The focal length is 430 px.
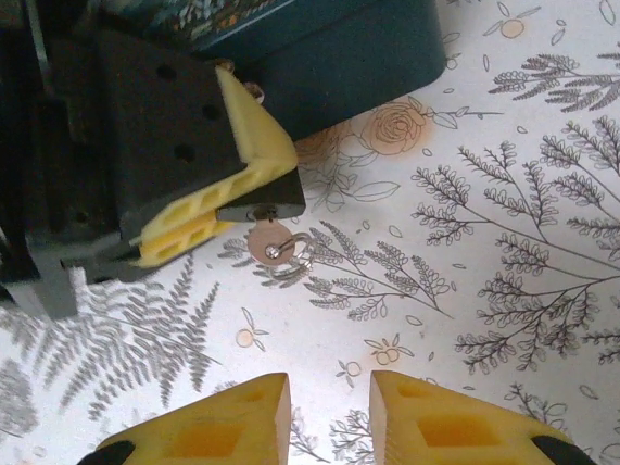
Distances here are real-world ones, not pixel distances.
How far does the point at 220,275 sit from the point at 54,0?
123 millimetres

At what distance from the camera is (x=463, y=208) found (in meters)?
0.167

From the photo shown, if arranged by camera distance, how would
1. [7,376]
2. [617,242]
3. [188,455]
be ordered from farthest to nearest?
[7,376] → [617,242] → [188,455]

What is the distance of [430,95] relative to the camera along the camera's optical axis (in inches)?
7.33

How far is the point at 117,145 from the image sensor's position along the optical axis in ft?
0.362

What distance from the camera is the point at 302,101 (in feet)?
0.573

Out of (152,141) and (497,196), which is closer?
(152,141)

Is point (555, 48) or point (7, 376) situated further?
point (7, 376)

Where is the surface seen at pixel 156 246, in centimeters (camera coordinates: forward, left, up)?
(14.2, 5.1, -0.4)

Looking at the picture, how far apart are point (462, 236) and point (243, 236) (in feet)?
0.330

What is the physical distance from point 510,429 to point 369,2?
0.413 ft

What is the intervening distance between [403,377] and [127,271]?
10.7 centimetres

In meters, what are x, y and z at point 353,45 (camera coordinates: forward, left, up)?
(0.151, -0.016, 0.067)

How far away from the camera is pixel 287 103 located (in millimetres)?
174

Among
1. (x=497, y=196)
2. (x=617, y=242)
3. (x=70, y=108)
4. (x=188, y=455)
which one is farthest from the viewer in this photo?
(x=497, y=196)

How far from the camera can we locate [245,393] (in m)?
0.081

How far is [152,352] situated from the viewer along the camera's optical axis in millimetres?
209

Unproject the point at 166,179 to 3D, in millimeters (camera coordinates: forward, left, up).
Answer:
(111, 37, 14)

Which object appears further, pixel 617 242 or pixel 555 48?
pixel 555 48

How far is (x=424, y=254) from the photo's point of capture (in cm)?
16.9

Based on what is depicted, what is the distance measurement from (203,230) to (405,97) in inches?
4.24

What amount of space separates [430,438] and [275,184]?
0.101m

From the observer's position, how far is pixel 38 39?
109 mm
